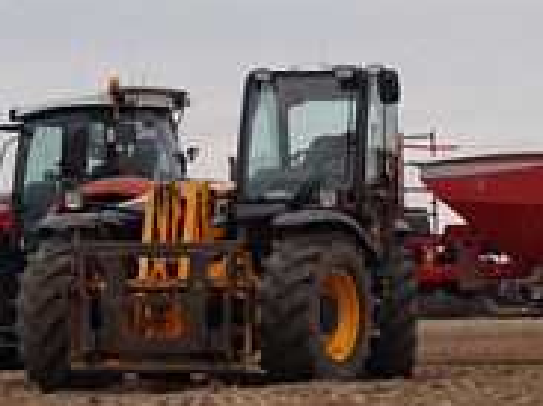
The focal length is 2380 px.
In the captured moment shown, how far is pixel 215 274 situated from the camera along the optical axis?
1697 cm

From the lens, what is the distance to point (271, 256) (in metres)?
17.0

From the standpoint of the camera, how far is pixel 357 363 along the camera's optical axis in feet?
57.8

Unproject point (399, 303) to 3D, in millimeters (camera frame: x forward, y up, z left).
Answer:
(18061, -760, -956)

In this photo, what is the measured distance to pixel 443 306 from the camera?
3902 cm

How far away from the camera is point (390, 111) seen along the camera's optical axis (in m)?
18.5

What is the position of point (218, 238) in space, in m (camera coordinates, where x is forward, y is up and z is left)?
(17.82, -0.27, 0.40)

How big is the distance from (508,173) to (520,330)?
12.3 metres

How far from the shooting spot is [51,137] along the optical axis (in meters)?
20.8

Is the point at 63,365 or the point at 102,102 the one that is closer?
the point at 63,365

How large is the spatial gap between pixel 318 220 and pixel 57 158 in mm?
4238

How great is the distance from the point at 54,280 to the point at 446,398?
9.86 ft

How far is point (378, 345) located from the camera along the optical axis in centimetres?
1819

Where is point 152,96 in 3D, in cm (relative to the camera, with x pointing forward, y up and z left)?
(2074, 93, 103)

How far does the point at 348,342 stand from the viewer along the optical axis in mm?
17651

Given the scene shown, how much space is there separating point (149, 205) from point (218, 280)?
0.96m

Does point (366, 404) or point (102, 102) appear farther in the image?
point (102, 102)

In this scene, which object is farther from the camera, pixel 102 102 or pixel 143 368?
pixel 102 102

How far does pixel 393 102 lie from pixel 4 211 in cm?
471

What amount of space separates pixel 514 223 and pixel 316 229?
23.0 ft

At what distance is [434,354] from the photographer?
2669cm
